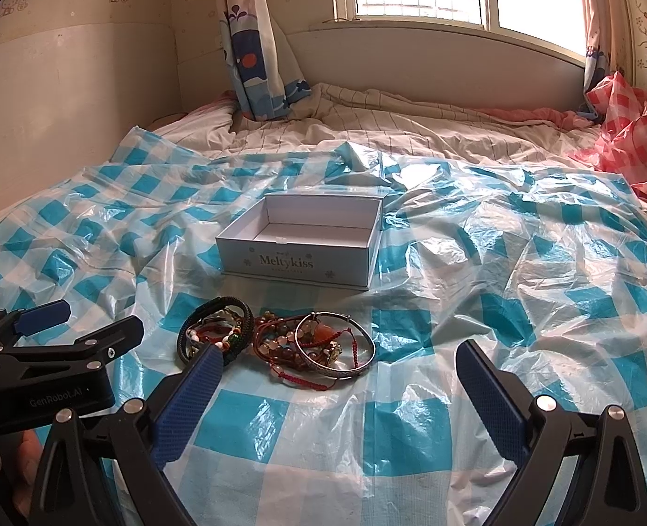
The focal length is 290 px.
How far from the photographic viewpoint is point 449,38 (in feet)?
2.627

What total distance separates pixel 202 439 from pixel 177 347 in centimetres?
10.4

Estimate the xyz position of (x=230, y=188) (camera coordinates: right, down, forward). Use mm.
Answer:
(-204, -161, 588)

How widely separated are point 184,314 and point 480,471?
1.002 feet

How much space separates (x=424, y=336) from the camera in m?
0.243

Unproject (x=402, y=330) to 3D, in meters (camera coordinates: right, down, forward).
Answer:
(0.073, 0.062, 0.253)

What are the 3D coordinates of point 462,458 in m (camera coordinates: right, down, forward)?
(0.082, 0.118, 0.128)

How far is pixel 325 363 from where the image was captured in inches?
8.72

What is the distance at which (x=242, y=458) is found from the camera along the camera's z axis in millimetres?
147

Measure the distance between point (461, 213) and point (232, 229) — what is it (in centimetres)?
30.5

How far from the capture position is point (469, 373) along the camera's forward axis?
0.091 meters

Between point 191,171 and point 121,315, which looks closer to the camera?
point 121,315

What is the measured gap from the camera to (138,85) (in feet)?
2.696

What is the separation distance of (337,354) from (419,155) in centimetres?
58.3

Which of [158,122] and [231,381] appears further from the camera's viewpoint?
[158,122]

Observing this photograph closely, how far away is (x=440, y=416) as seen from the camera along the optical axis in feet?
0.514

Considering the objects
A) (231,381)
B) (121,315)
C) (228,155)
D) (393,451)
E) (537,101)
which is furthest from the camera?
(537,101)

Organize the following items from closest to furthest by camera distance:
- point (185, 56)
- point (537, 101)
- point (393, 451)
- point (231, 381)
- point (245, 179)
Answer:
point (393, 451) < point (231, 381) < point (245, 179) < point (537, 101) < point (185, 56)

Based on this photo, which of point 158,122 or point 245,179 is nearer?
point 245,179

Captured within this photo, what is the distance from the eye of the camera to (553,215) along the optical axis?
0.353 m

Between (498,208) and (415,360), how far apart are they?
0.273m

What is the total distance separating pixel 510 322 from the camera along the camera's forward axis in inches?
8.73

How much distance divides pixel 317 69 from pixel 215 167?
66.4 centimetres
